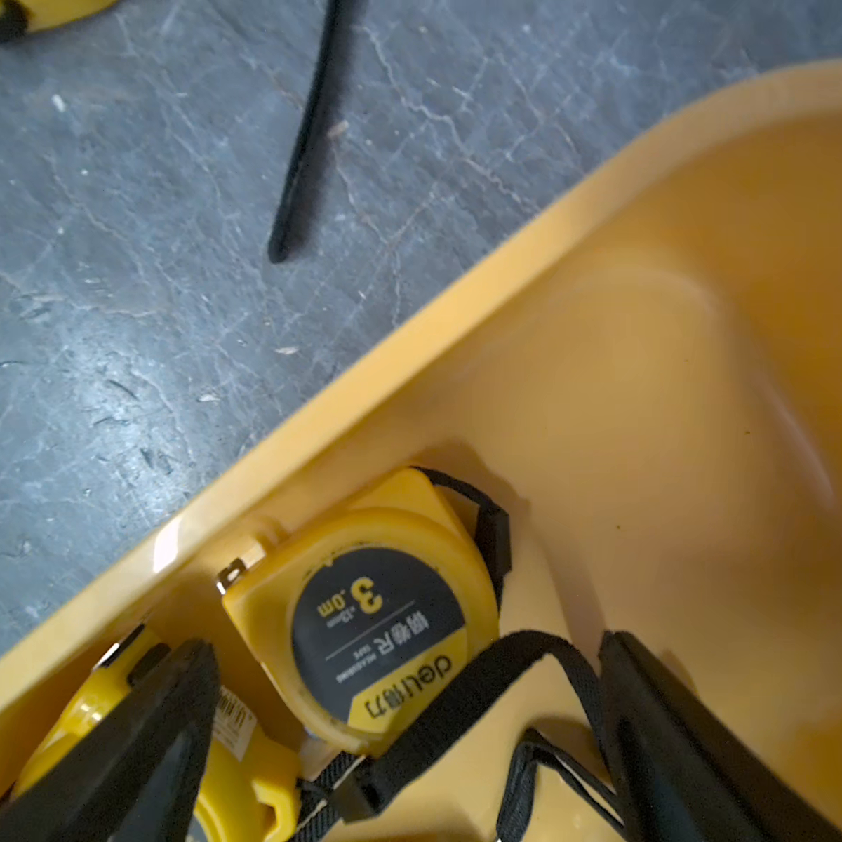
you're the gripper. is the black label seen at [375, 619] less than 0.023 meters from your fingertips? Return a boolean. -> true
